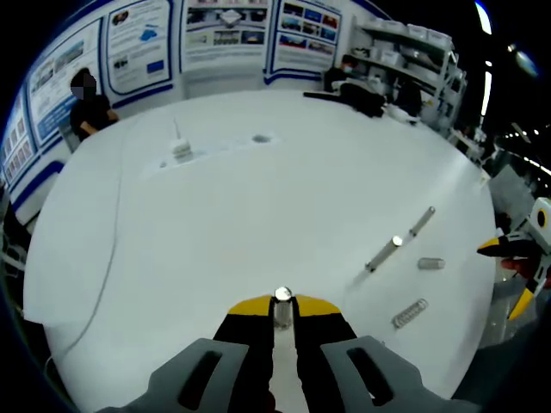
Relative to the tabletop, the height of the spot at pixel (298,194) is 0.0 centimetres.
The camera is 17.9 centimetres above the tabletop.
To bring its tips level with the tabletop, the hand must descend 5.5 centimetres.
